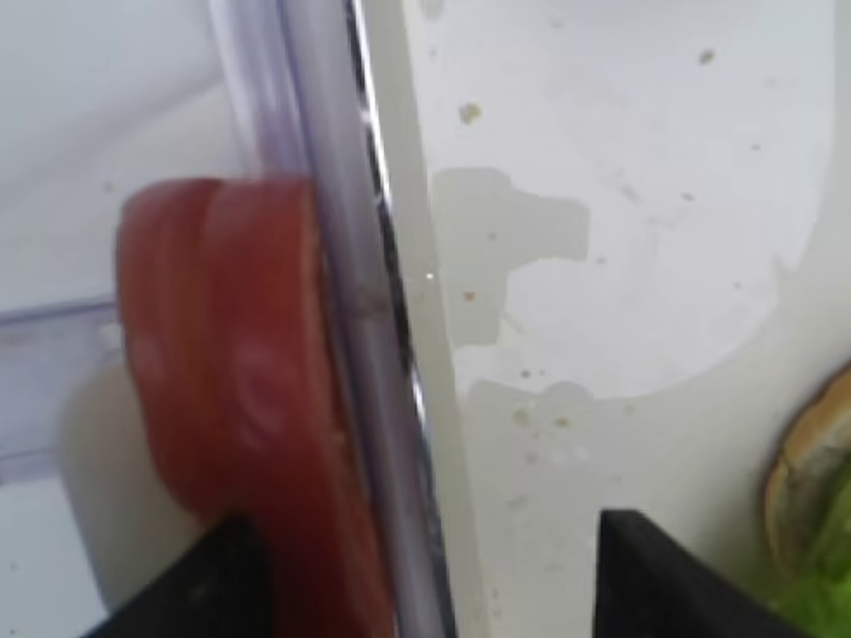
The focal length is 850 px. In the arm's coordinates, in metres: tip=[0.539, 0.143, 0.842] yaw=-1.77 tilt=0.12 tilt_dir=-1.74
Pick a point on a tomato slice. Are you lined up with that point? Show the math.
Tomato slice: at (221, 261)
Spot straight below the gripper: (398, 407)
Gap right in the picture ~ -0.026 m
Gap up in the picture ~ 0.044 m
Picture right, in the arm's axes = (cos(yaw), sin(yaw)) = (cos(-1.77), sin(-1.77)) = (-0.198, -0.980)
Picture up, in the arm's axes = (-sin(yaw), cos(yaw)) = (0.980, -0.198)
Move = gap right * picture right + gap up * picture up = -0.026 * (-0.198, -0.980) + 0.044 * (0.980, -0.198) = (0.048, 0.017) m
New position = tip + move = (0.539, 0.143) + (0.048, 0.017) = (0.587, 0.160) m
Distance to move = sqrt(0.048**2 + 0.017**2) = 0.051 m
Lined up (within 0.02 m)? 0.051 >= 0.02, so no
